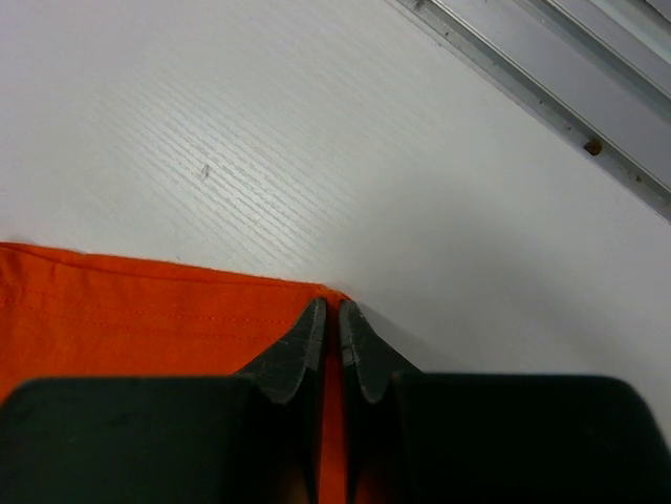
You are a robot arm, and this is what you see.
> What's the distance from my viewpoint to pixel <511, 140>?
15.3 centimeters from the camera.
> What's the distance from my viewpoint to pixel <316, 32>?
15.4 centimeters from the camera.
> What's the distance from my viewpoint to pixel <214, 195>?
15.5 centimeters from the camera.
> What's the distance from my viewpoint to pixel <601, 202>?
15.2 centimeters from the camera.
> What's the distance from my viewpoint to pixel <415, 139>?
15.3 centimeters from the camera.
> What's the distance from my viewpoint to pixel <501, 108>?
15.2 centimeters from the camera.
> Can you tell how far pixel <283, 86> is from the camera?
That's 15.4 centimeters.
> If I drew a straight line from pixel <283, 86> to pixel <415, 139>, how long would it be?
roughly 5.3 centimeters
